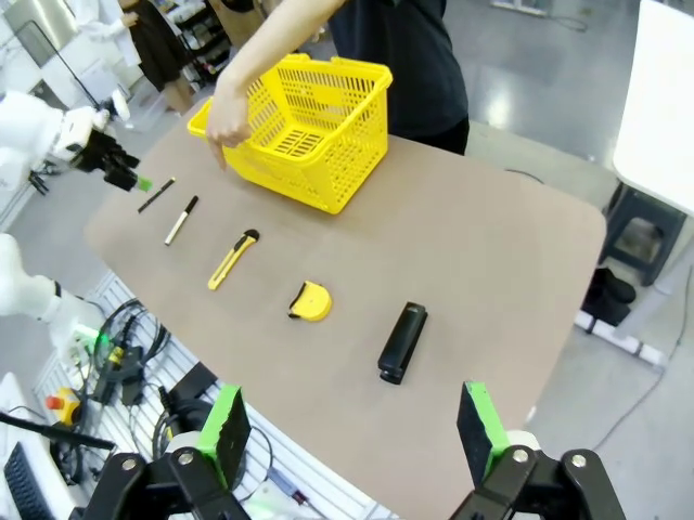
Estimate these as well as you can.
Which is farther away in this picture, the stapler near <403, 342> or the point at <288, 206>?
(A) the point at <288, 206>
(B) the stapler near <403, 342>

A

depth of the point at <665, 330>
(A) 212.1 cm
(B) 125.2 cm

B

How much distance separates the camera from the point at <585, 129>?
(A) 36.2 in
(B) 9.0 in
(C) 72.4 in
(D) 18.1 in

C

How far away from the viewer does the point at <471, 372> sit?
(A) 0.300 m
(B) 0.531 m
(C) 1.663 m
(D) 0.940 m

B

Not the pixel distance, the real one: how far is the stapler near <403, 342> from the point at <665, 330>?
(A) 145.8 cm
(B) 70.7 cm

A

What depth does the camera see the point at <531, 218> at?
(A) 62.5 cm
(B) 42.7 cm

A

